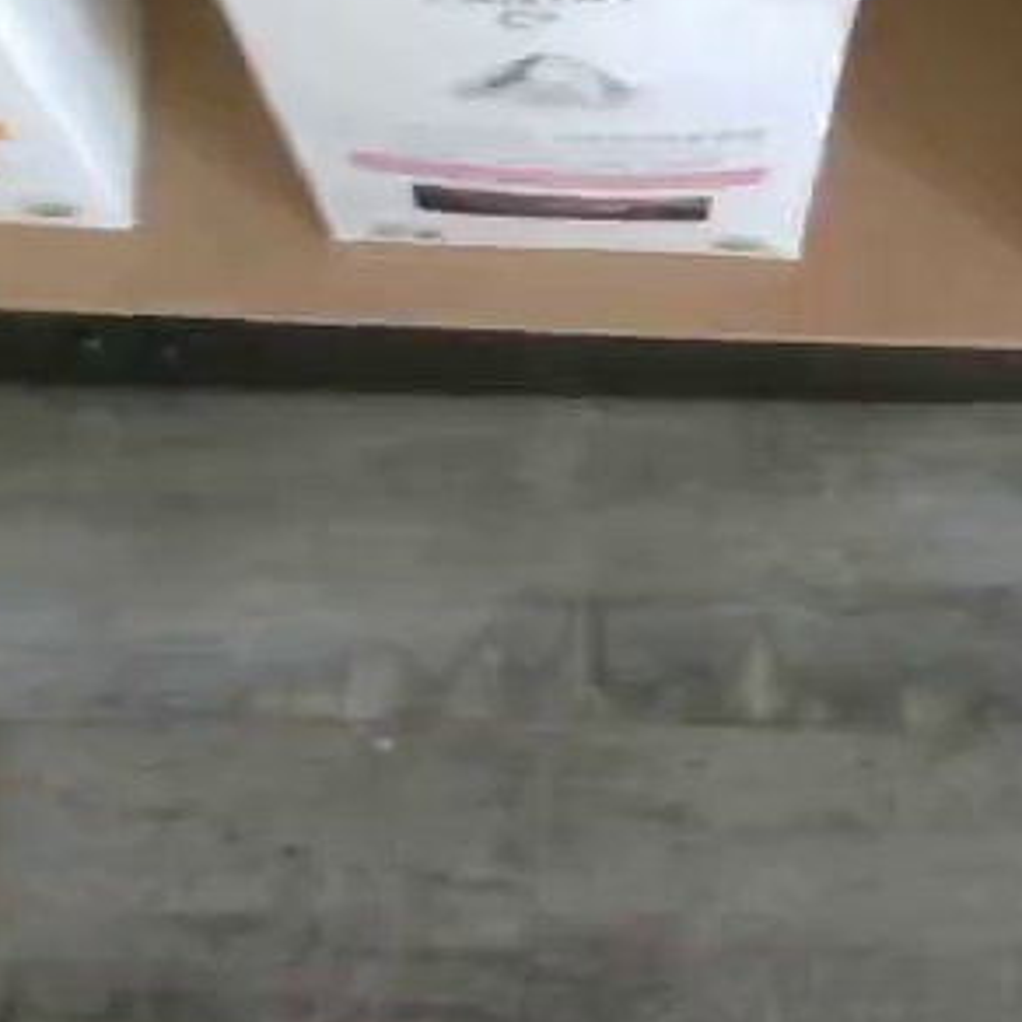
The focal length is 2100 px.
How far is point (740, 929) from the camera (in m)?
0.589
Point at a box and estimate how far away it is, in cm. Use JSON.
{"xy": [526, 40], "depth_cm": 40.6}
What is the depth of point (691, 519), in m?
0.605
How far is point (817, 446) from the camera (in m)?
0.610
